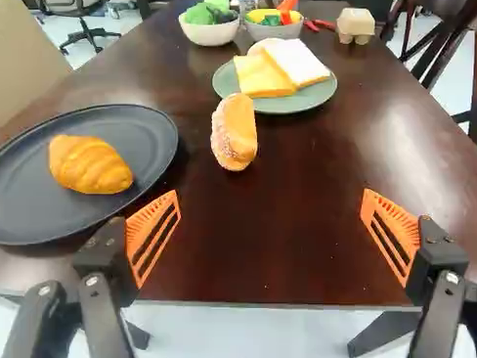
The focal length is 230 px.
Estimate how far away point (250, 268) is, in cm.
23.2
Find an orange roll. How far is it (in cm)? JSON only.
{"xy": [235, 134], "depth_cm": 29.5}
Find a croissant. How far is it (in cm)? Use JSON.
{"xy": [91, 164], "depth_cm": 25.1}
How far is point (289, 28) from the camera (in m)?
0.59
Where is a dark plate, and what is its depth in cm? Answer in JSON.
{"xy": [8, 201], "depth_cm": 27.4}
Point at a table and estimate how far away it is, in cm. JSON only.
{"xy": [291, 240], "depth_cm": 25.3}
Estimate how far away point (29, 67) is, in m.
0.66
